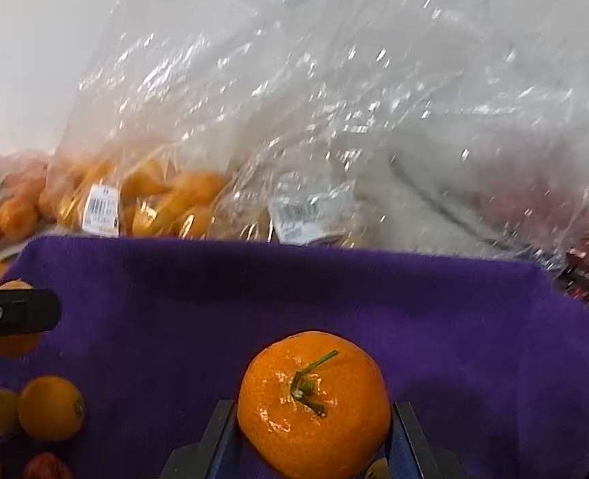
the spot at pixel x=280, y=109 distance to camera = 263 mm
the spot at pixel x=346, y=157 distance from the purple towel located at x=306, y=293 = 77 mm
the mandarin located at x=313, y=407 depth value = 95 mm
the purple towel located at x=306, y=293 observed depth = 225 mm
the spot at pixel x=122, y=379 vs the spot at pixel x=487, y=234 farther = The spot at pixel x=487, y=234
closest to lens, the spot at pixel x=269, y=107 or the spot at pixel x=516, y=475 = The spot at pixel x=516, y=475
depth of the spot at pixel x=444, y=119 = 191 mm
